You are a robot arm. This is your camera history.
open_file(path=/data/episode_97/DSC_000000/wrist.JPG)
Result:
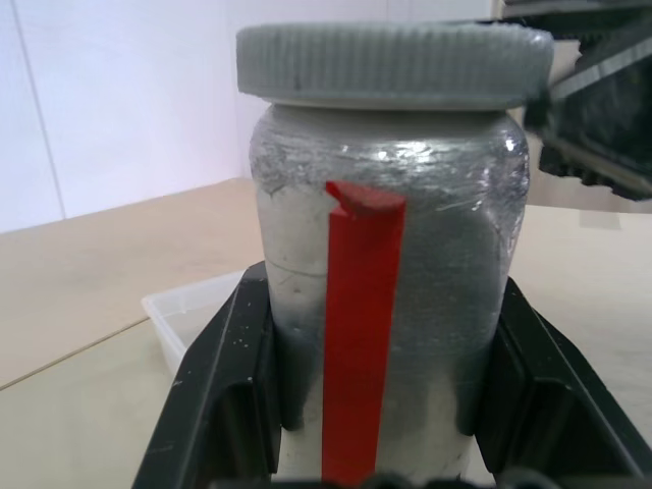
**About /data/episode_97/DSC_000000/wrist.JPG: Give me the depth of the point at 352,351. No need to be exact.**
6 centimeters

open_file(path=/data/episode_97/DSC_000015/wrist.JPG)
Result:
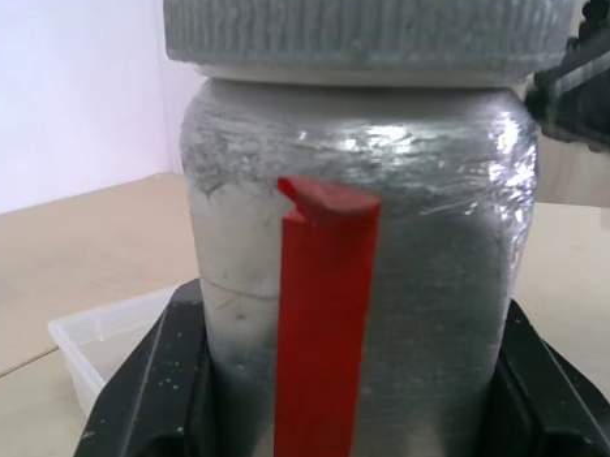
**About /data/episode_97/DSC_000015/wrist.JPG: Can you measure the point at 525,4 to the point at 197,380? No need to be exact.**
6 centimeters

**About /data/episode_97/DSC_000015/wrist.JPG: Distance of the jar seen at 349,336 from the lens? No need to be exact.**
6 centimeters

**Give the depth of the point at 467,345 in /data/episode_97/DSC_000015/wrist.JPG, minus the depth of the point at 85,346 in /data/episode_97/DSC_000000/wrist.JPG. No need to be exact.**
-21 centimeters

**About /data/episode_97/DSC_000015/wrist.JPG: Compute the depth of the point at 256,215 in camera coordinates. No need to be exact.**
6 centimeters

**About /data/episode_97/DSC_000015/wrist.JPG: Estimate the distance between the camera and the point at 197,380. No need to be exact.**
6 centimeters

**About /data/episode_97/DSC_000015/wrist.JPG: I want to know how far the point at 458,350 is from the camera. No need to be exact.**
6 centimeters

